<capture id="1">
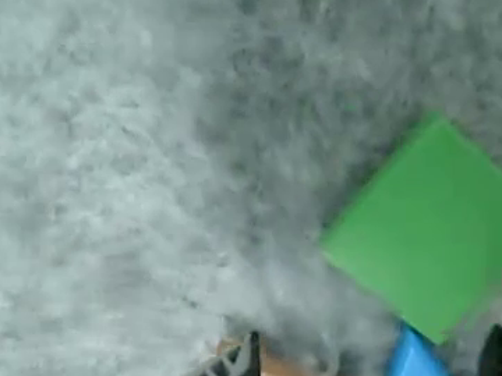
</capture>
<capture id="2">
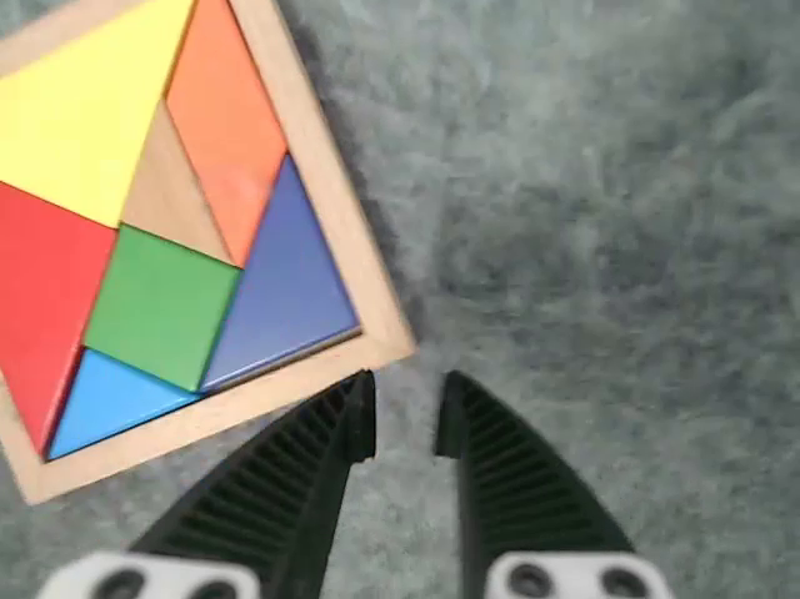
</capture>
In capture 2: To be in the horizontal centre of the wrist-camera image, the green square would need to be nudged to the right.
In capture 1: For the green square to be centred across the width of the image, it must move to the left.
